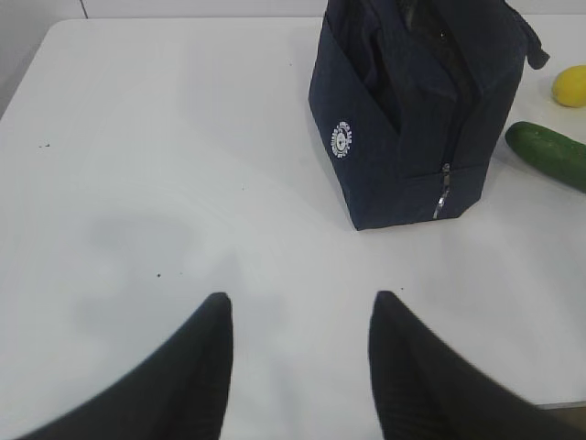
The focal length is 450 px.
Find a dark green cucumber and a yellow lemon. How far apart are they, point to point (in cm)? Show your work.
Dark green cucumber: pixel (558, 156), depth ~ 43.1 cm
Yellow lemon: pixel (569, 91), depth ~ 50.4 cm
Gap across the image ~ 9.7 cm
Depth gap = 50.4 - 43.1 = 7.3 cm
Straight-line distance = sqrt(gap across the image**2 + depth gap**2) = sqrt(9.7**2 + 7.3**2) = 12.1 cm
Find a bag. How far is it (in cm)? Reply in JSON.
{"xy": [416, 80], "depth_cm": 31.1}
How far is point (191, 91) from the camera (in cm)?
50.3
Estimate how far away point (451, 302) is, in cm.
35.3
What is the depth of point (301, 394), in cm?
30.8
